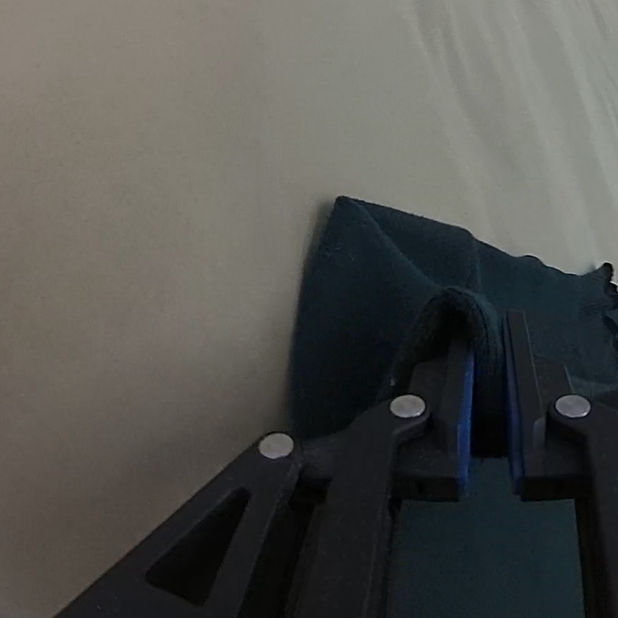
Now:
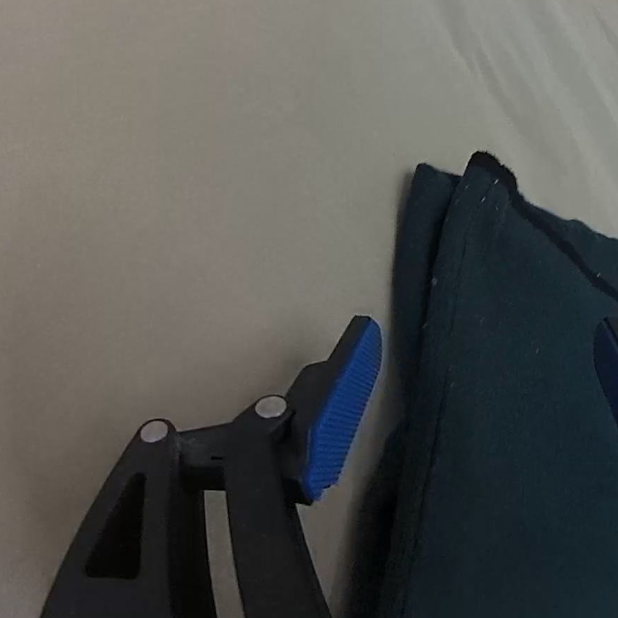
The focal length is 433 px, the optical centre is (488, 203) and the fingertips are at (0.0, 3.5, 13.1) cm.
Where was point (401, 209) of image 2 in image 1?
[311, 253]
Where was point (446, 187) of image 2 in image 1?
[367, 226]
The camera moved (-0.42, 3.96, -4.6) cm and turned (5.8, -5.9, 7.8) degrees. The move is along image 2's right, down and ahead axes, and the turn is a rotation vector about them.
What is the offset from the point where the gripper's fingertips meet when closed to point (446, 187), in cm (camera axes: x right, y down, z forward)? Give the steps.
Match in image 1: (367, 226)
Lens distortion: small
With the camera's turn undone = (367, 226) rotated by (-5.8, 5.9, -7.8) degrees = (420, 282)
Shift in y = 282 − 187 = 95 px
Pixels from centre = 282 − 203 = 79 px
Depth = (focal length × move down − pixels from centre × move ahead) / shift = (433 × 3.96 − 79 × (-4.6)) / 95 = (1714.68 − (-363.4)) / 95 = 2078.08 / 95 = 21.9 cm
Right of the camera = (x − centre x) × depth / focal length = (446 − 488) × 21.9 / 433 = -2.1 cm
Down from the camera = (y − centre y) × depth / focal length = (187 − 203) × 21.9 / 433 = -0.8 cm
From the fingertips = (right, down, depth) − fingertips = (-2.1, -0.8, 21.9) − (0.0, 3.5, 13.1) = (-2.1, -4.3, 8.8) cm
Between the fingers? no
